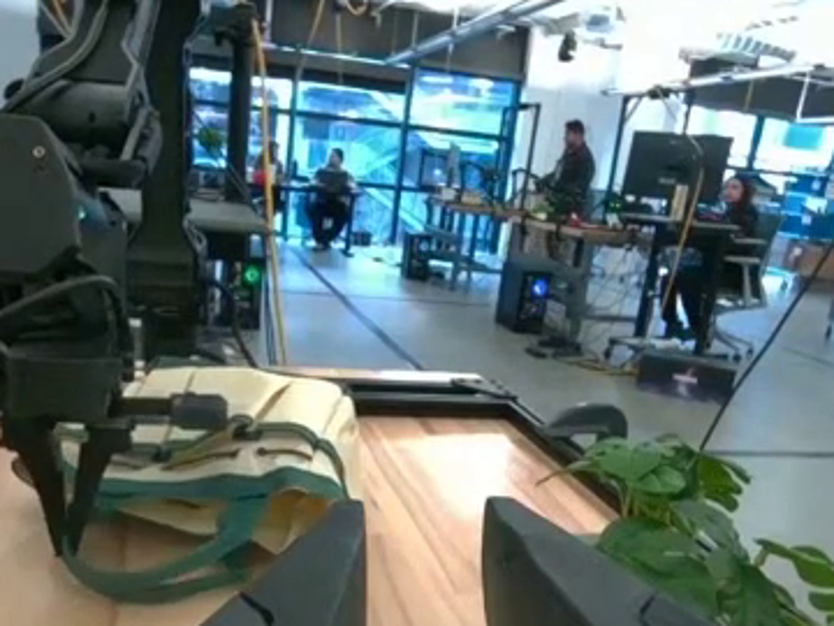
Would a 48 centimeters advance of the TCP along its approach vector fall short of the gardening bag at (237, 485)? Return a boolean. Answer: false
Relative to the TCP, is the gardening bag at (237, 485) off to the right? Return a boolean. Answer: false
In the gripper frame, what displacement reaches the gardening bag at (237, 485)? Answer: left: 7.7 centimeters / down: 13.6 centimeters / forward: 28.1 centimeters
